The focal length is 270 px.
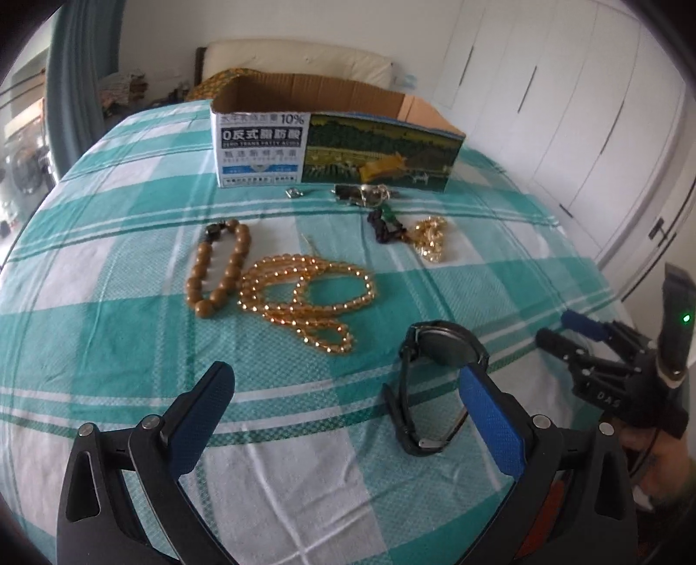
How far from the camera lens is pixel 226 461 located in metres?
0.100

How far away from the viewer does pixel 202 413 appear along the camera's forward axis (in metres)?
0.075

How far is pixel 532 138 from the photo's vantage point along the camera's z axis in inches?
57.51

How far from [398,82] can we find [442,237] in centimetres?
282.6

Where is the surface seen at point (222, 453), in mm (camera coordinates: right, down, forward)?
(-59, 81, 102)

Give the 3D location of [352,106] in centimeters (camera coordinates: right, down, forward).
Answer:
(1.2, -30.1, 37.4)

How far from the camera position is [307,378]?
14.0 centimetres

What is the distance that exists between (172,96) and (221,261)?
101.29 inches

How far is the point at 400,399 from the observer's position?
12.7 cm

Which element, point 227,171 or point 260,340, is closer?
point 260,340

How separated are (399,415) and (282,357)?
71 millimetres

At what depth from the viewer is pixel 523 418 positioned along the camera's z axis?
0.210ft

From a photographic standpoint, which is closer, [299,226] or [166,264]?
[166,264]

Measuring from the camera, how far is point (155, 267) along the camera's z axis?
0.163m

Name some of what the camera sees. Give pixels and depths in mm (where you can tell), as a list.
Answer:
- amber bead necklace (305, 296)
- black watch (435, 374): 156 mm
- brown bead bracelet (220, 267)
- gold chain (431, 237)
- open cardboard box (335, 152): 246 mm

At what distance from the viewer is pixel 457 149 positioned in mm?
271

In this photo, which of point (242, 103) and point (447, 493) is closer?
point (447, 493)

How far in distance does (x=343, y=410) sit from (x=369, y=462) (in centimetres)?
3.2
